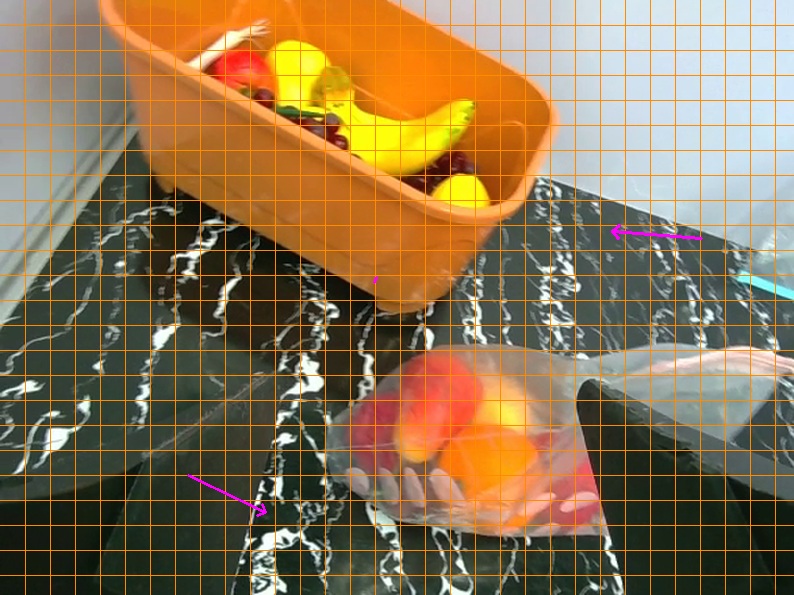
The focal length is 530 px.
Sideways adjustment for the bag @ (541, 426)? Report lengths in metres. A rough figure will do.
right 0.07 m
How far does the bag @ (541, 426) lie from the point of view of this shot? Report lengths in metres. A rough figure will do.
0.33 m
